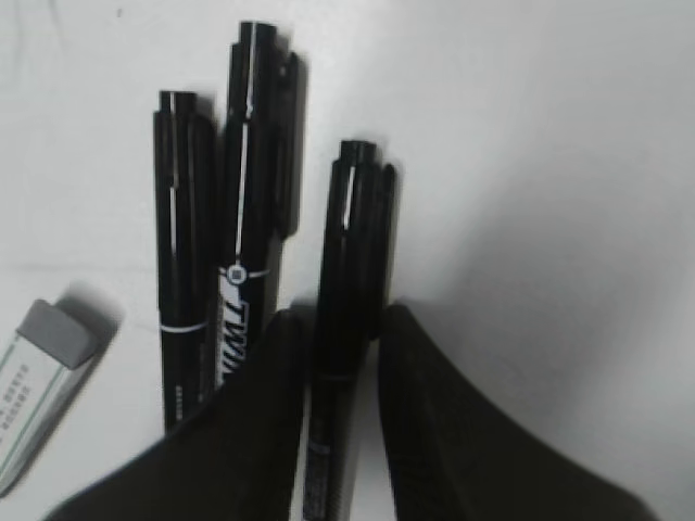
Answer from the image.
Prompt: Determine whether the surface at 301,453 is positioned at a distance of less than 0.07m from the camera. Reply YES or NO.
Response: NO

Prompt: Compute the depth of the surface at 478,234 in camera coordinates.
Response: 0.11m

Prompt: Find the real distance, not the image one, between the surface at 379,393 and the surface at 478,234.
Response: 0.04m

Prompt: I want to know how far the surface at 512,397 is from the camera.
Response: 0.12m

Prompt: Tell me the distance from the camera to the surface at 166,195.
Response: 0.10m

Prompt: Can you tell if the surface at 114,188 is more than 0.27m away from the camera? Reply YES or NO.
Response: NO

